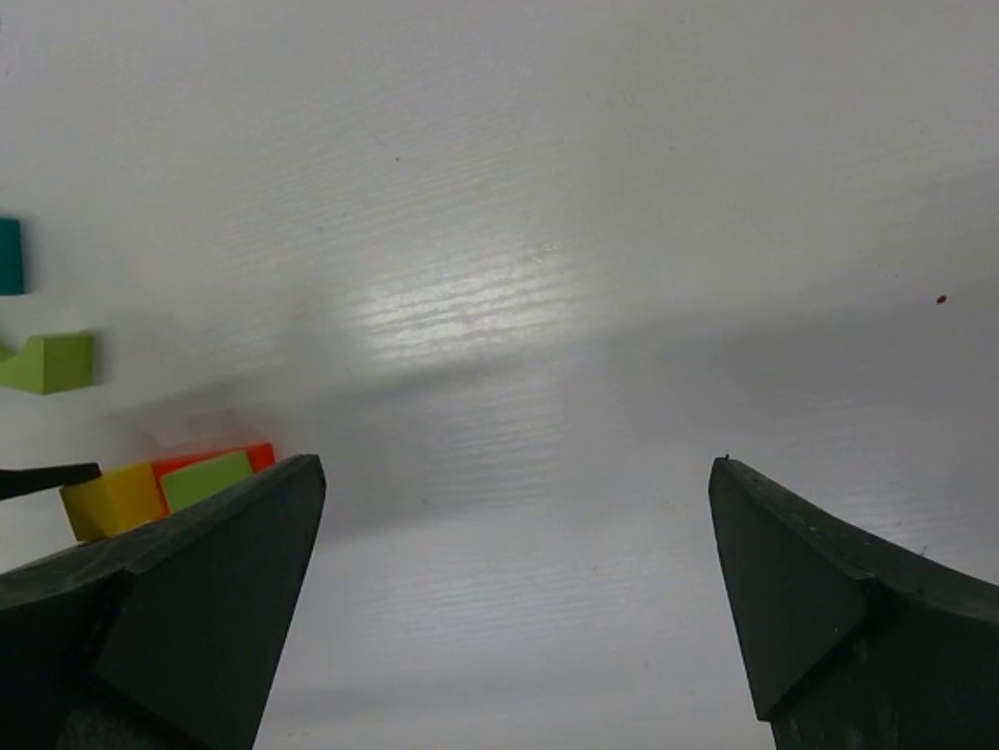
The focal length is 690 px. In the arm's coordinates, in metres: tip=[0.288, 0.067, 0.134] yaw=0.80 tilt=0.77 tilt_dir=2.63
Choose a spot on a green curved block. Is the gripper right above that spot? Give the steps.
Green curved block: pixel (49, 364)
Where the gripper would land: (600, 395)
Offset right in the picture ≈ -0.236 m
Offset up in the picture ≈ 0.009 m
Picture right, in the arm's axes = (cos(yaw), sin(yaw)) = (cos(0.80), sin(0.80)) = (0.697, 0.717)
Picture up, in the arm's axes = (-sin(yaw), cos(yaw)) = (-0.717, 0.697)
Move = offset right * picture right + offset up * picture up = -0.236 * (0.697, 0.717) + 0.009 * (-0.717, 0.697) = (-0.171, -0.163) m
Target = tip + move = (0.288, 0.067) + (-0.171, -0.163) = (0.117, -0.096) m
Length of the move = sqrt((-0.171)^2 + (-0.163)^2) = 0.236 m
Lined up (within 0.02 m)? 0.236 >= 0.02, so no
